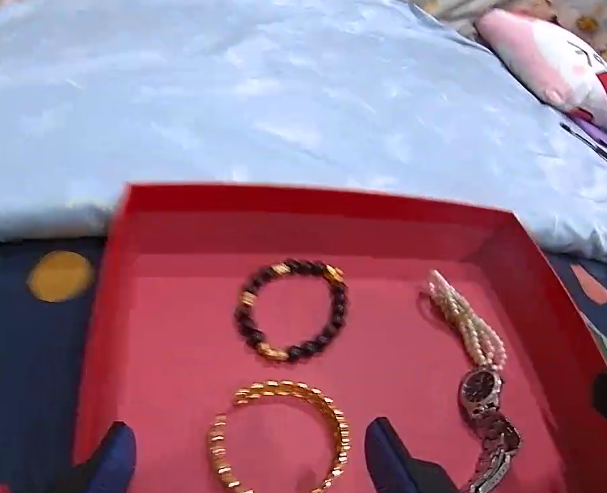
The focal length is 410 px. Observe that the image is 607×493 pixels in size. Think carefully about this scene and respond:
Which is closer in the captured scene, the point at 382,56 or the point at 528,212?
the point at 528,212

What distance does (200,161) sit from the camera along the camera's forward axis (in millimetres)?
246

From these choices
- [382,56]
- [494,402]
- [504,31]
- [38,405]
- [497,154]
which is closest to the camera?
[38,405]

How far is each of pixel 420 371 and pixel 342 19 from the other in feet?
2.36

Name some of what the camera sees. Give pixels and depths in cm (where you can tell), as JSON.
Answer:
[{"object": "silver watch", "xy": [487, 423], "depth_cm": 18.0}, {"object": "light blue quilt", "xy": [221, 103], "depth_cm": 31.2}, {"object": "gold twisted bangle", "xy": [278, 451]}, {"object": "pearl bracelet", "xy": [468, 320]}, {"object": "dark bead bracelet", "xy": [291, 311]}, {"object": "red tray", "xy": [509, 230], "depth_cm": 25.6}]

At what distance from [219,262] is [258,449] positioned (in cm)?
10.8

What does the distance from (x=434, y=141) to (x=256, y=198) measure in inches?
8.33

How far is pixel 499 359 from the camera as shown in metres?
0.21

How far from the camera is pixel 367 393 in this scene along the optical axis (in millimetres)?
188

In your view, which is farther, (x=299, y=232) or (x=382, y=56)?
(x=382, y=56)

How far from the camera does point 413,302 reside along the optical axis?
0.24 metres

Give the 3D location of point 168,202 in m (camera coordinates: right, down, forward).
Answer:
(-0.068, -0.024, 0.204)

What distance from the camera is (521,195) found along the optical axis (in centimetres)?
32.5

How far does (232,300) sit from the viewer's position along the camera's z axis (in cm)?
21.1

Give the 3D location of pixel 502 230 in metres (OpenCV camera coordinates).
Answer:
(0.137, -0.016, 0.260)

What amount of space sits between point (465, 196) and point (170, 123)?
21.9 cm

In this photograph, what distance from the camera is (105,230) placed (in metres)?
0.21

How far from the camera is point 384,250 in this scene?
25.4 cm
